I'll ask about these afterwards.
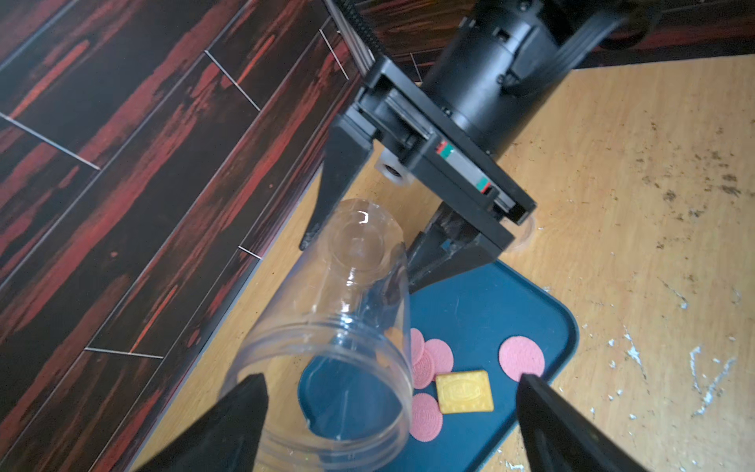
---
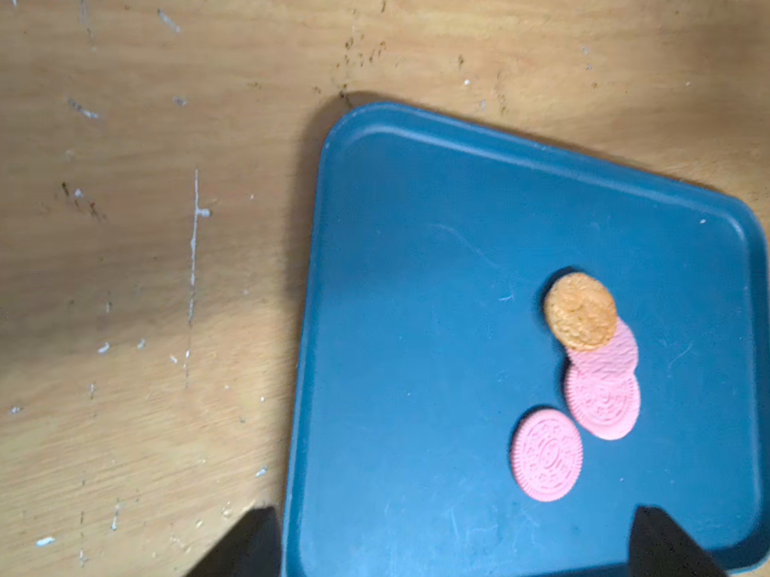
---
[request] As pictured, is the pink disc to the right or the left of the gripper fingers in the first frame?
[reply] right
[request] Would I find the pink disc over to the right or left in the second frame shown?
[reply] right
